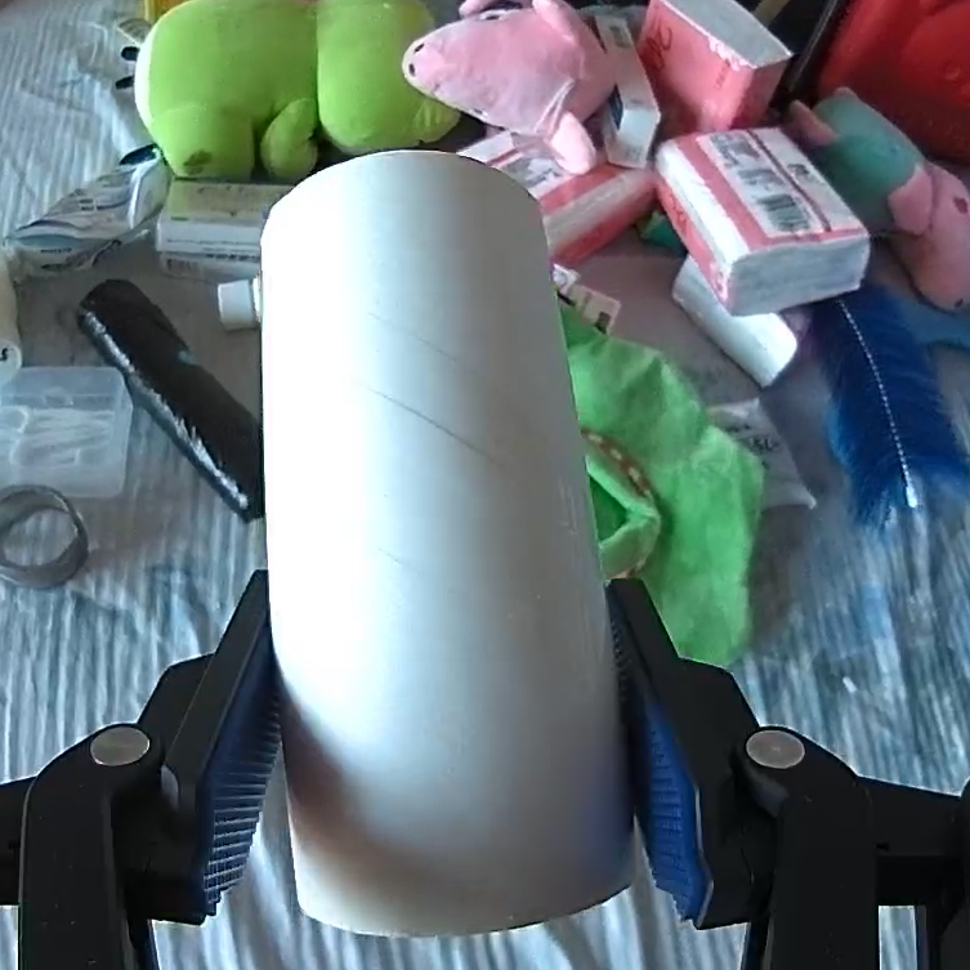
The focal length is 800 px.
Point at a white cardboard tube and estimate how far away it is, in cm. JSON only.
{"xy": [441, 626], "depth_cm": 8.4}
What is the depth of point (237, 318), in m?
0.411
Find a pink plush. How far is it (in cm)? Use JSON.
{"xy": [519, 63], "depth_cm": 40.9}
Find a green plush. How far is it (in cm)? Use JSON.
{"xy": [241, 75], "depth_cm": 43.5}
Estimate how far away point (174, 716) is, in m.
0.083
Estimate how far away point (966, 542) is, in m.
0.425
